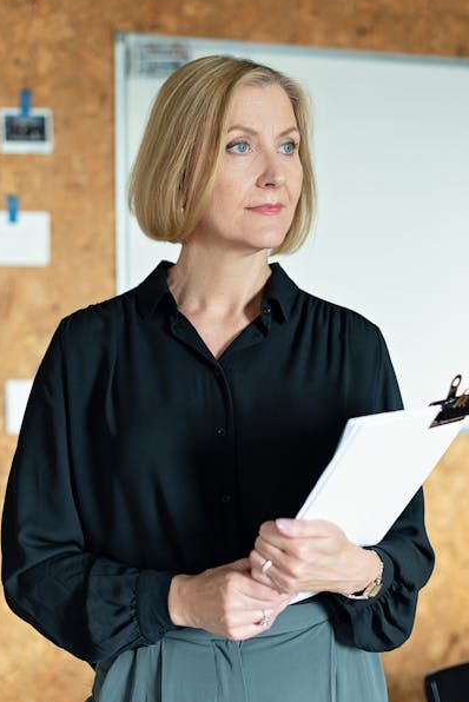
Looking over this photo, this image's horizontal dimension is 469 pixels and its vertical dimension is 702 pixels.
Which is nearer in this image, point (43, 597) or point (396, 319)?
point (43, 597)

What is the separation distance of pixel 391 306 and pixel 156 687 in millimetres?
1993

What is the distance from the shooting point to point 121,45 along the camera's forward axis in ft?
8.92

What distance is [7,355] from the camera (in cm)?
271

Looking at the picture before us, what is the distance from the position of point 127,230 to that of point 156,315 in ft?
4.94

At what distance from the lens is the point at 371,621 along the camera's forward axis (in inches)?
47.7

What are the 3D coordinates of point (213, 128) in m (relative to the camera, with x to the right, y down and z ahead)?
(-0.03, -0.27, 1.23)

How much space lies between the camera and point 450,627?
3161mm

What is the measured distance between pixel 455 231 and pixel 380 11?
689 millimetres

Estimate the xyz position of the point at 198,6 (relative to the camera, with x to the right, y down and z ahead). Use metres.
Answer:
(-0.10, -0.95, 2.79)

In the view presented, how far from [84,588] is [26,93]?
1812 mm

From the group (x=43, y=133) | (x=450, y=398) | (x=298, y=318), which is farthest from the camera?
(x=43, y=133)

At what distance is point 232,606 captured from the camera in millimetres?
1079

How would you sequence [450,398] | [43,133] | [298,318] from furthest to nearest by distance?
[43,133] > [298,318] > [450,398]

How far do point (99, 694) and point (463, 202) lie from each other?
2240mm

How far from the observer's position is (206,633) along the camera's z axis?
3.92ft

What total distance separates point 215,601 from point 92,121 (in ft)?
6.19

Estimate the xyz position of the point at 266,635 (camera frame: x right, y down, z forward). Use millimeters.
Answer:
(39, 338, 1189)

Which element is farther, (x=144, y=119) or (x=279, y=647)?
(x=144, y=119)

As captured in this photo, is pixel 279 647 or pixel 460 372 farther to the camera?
pixel 460 372

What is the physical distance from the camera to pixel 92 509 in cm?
124

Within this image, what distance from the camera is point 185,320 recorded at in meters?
1.27

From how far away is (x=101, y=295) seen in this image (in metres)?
2.76
